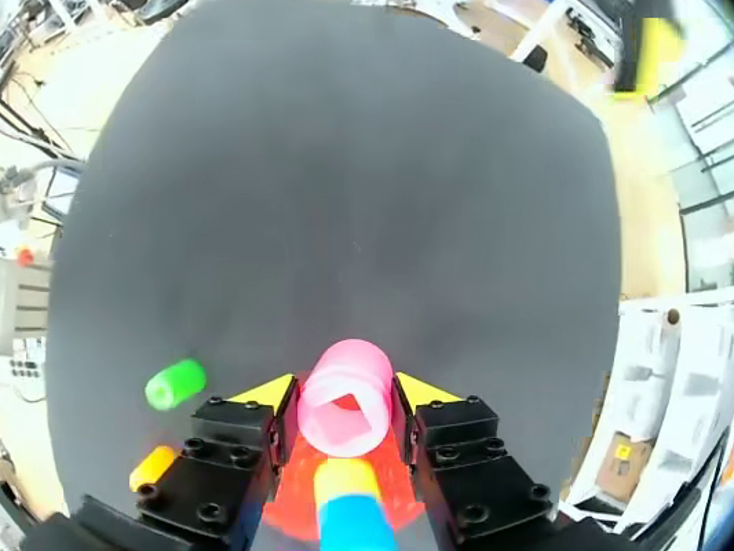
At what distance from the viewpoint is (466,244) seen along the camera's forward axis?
0.796ft

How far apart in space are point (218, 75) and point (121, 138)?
0.13 meters

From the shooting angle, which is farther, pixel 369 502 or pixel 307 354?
pixel 307 354

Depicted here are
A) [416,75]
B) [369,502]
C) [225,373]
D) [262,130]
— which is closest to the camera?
[369,502]

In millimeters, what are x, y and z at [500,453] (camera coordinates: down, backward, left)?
(49, -63, -37)

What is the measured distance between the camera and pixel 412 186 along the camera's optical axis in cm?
24.1

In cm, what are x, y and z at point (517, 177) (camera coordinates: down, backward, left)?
(-10.1, -26.1, -15.6)

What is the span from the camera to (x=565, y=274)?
0.26m

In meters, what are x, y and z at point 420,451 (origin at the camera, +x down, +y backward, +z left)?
(0.051, -0.072, -0.016)

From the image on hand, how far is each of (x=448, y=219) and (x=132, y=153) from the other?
0.32m

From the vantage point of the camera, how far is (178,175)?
0.21m

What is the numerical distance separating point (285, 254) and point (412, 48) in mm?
281

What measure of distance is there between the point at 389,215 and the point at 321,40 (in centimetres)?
22.8

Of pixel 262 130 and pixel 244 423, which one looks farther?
pixel 262 130

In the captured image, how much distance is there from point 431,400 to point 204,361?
19.1cm

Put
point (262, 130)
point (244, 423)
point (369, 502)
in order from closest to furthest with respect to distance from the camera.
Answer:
point (244, 423)
point (369, 502)
point (262, 130)

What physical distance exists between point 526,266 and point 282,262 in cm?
22.1

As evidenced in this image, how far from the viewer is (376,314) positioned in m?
0.23

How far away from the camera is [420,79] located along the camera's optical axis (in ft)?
0.85

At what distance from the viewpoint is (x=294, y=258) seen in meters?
0.22

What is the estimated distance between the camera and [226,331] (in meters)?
0.21

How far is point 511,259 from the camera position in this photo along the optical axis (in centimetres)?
24.9

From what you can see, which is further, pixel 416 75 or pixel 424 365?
pixel 416 75
